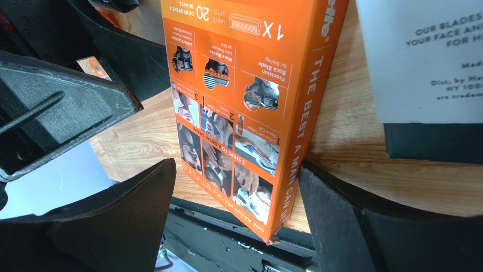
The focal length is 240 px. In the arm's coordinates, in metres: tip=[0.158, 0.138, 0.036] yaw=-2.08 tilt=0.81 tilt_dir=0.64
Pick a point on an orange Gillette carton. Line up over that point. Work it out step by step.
Orange Gillette carton: pixel (250, 47)
Spot straight below the gripper: (240, 161)
Gap right in the image ≈ 0.008 m
Gap up in the image ≈ 0.068 m
Image right, in the arm's axes = (cos(yaw), sin(yaw)) = (cos(-2.08), sin(-2.08)) = (-0.487, -0.873)
Image up, in the arm's axes = (-sin(yaw), cos(yaw)) = (0.873, -0.487)
Move = gap right * image right + gap up * image up = 0.008 * (-0.487, -0.873) + 0.068 * (0.873, -0.487) = (0.055, -0.040) m
Goal = tip + move = (0.158, 0.138) + (0.055, -0.040) = (0.213, 0.098) m
Length of the move = sqrt(0.055^2 + (-0.040)^2) = 0.068 m
Lined up before moving (within 0.02 m)? 0.068 >= 0.02, so no
